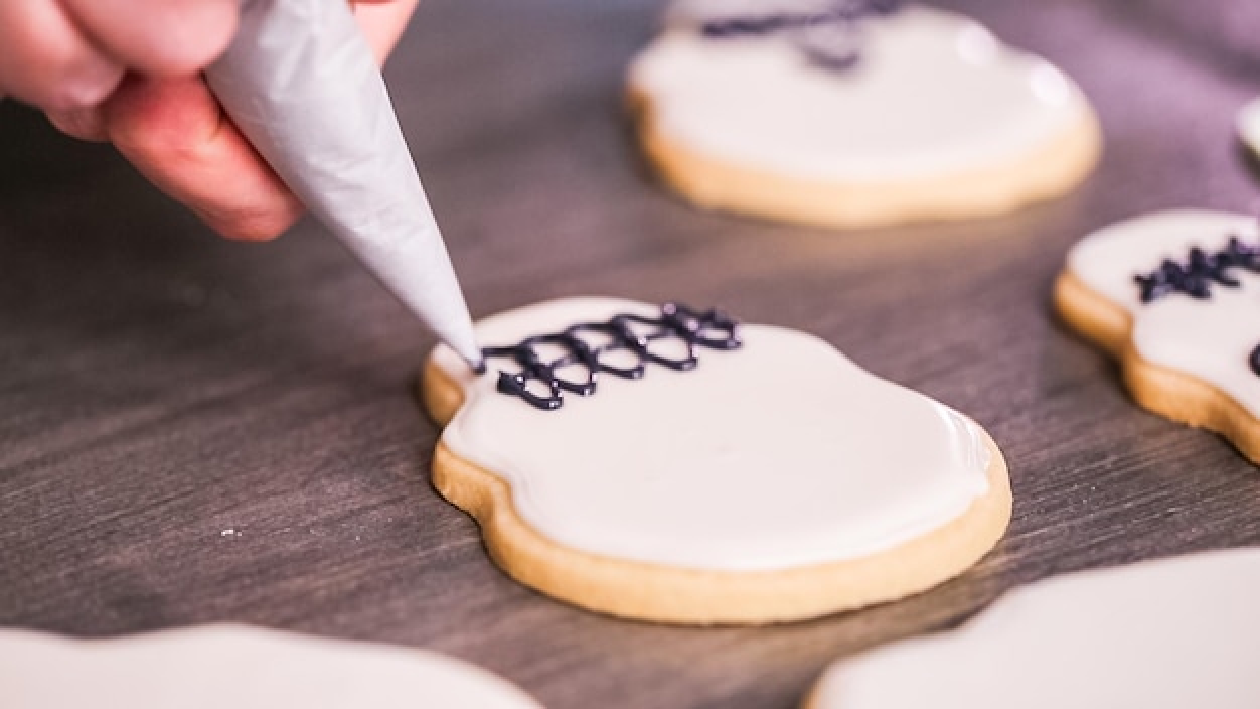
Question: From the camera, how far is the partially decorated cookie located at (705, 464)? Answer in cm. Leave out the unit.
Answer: 35.0

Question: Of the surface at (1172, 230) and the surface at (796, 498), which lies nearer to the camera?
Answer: surface at (796, 498)

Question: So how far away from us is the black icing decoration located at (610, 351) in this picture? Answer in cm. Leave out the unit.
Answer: 37.8

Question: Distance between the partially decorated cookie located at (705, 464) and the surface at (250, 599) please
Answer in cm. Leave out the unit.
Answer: 6.3

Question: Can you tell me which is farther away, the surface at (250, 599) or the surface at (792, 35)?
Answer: surface at (792, 35)

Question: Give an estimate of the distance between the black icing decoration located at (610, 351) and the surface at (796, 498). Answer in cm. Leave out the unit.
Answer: 4.7

